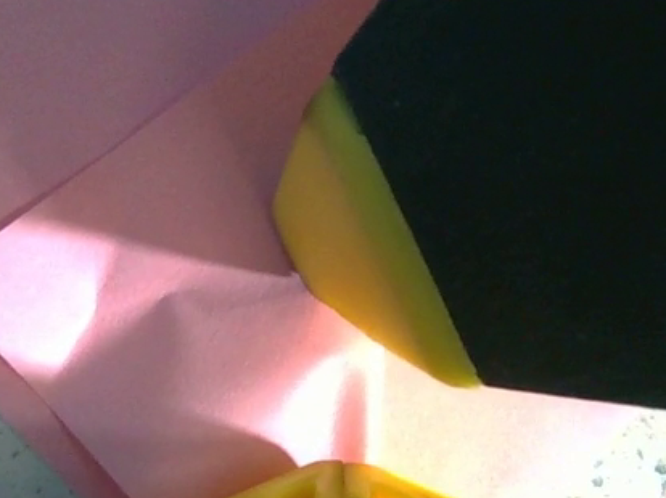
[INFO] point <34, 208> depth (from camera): 8.8 centimetres
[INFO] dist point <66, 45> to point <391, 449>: 7.9 centimetres
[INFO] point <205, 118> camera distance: 9.7 centimetres
